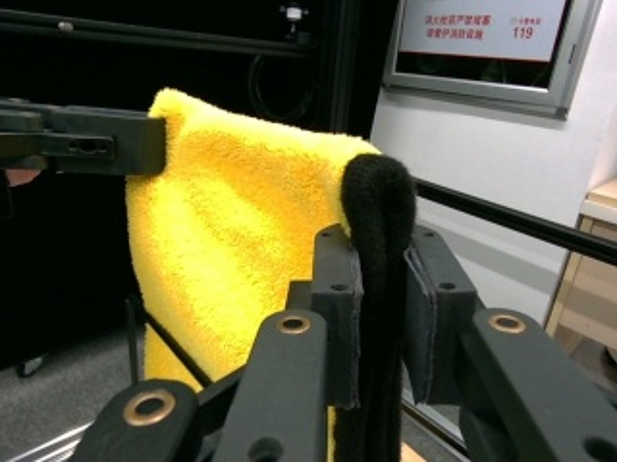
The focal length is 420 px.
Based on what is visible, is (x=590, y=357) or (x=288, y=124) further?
(x=590, y=357)

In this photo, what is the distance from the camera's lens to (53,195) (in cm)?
121.1

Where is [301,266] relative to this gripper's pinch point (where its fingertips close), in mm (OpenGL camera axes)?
(-19, -6, -36)

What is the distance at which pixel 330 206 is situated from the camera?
118 millimetres

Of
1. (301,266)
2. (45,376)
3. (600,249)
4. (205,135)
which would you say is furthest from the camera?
(45,376)

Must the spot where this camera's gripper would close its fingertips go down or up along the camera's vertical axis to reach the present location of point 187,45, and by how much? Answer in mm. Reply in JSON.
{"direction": "up", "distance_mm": 461}

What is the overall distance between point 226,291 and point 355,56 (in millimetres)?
1328

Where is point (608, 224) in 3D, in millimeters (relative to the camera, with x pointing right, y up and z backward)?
(783, 18, -1038)

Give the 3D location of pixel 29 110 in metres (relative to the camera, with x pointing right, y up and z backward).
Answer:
(-0.110, 0.048, -0.173)

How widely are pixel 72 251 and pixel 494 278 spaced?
4.306 ft

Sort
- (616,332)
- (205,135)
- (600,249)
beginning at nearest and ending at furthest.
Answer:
(205,135), (600,249), (616,332)

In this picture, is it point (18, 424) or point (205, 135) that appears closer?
point (205, 135)

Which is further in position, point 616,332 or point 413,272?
point 616,332

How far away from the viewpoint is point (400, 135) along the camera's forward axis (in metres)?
1.47

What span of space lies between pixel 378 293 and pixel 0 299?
1458 millimetres

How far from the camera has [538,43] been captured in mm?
1064

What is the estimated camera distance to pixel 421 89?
1370mm

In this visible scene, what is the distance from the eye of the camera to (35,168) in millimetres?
163

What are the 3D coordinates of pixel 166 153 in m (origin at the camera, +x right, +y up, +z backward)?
(-0.060, 0.033, -0.181)

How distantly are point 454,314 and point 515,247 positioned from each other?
1.32 metres

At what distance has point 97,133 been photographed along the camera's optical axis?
0.548ft

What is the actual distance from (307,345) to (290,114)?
136.6cm

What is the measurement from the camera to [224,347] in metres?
0.16

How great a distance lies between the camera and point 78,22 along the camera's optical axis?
0.88 meters

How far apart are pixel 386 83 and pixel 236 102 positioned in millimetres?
530

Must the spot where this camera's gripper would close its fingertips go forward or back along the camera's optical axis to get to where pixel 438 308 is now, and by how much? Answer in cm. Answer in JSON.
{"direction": "back", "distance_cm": 3.4}

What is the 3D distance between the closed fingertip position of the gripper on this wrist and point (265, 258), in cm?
5.7
